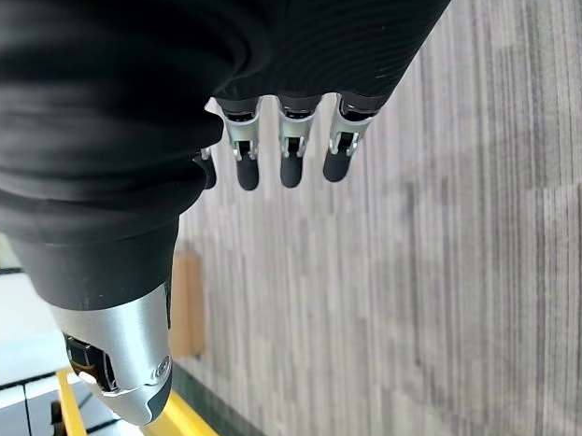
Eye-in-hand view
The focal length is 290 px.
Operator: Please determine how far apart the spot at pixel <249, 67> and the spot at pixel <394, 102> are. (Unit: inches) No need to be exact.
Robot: about 16 in
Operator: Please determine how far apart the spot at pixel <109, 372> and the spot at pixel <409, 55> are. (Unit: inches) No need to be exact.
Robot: about 5 in
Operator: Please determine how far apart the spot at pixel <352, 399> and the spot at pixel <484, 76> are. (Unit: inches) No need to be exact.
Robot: about 20 in
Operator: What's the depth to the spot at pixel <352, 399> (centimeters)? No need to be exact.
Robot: about 50 cm
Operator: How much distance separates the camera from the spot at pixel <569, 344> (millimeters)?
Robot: about 306 mm
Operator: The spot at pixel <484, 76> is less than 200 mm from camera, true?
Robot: nope
